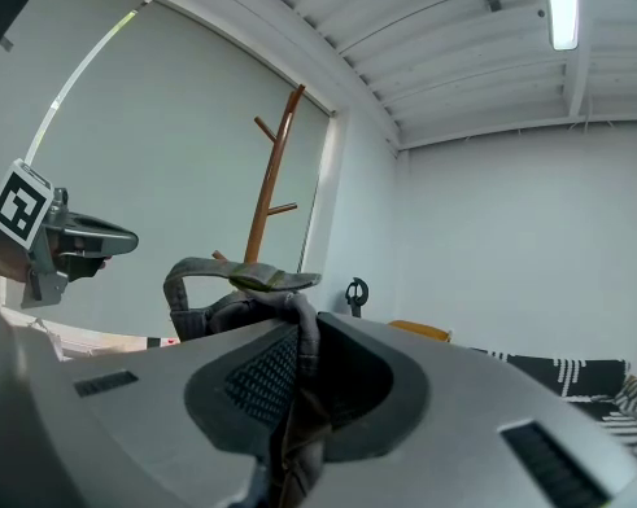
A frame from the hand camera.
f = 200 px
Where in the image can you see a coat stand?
column 269, row 183

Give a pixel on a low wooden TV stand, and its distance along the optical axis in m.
not in view

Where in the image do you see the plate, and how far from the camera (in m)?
can't see any plate

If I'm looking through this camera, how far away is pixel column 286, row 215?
around 1.52 metres

